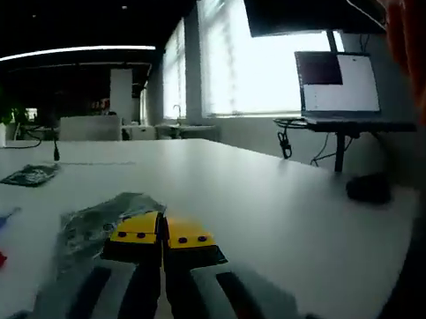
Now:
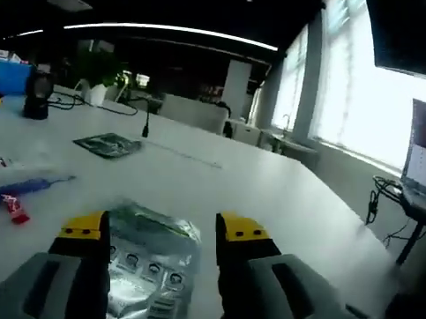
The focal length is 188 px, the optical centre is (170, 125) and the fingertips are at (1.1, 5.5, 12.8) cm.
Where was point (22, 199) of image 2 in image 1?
out of view
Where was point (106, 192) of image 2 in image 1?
[51, 213]
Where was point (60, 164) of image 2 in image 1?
out of view
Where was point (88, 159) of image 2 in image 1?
[20, 192]
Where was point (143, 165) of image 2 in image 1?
[68, 182]
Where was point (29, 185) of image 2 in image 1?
out of view
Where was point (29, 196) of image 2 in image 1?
out of view
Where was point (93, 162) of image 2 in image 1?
[25, 193]
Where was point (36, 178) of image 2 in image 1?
out of view
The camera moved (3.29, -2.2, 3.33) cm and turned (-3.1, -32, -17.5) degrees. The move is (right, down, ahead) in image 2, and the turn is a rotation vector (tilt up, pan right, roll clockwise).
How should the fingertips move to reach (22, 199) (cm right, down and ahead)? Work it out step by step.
Match in image 1: out of view, so can't triangulate
Depth ≈ 14.1 cm
Right of the camera ≈ -15.8 cm
Down from the camera ≈ 8.0 cm
Offset = (right, down, depth) - fingertips = (-15.8, 8.0, 14.1) - (1.1, 5.5, 12.8) = (-16.9, 2.5, 1.3) cm
Between the fingers? no
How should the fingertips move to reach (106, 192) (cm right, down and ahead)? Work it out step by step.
Match in image 1: (51, 213)
Lens distortion: too large to triangulate
Depth ≈ 23.8 cm
Right of the camera ≈ -9.0 cm
Down from the camera ≈ 9.4 cm
Offset = (right, down, depth) - fingertips = (-9.0, 9.4, 23.8) - (1.1, 5.5, 12.8) = (-10.1, 3.9, 11.0) cm
Between the fingers? no
